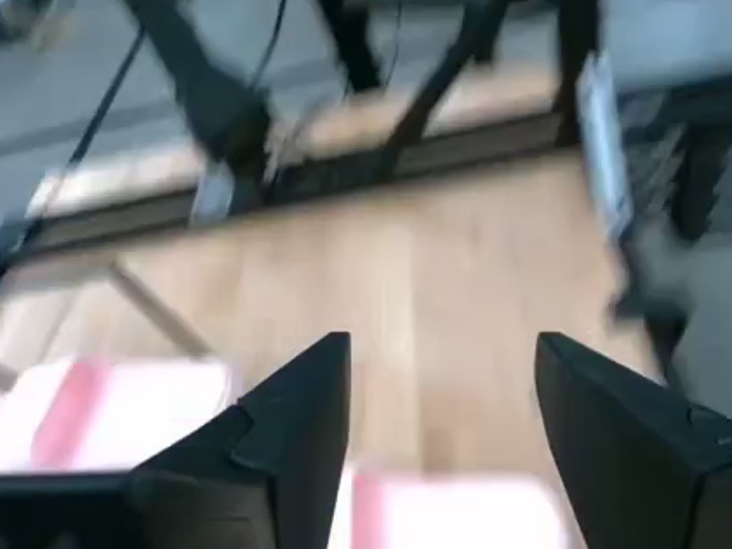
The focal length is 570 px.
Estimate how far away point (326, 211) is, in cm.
64.8
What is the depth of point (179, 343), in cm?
57.6
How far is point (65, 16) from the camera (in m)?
3.64
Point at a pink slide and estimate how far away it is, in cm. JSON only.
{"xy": [454, 520], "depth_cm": 37.4}
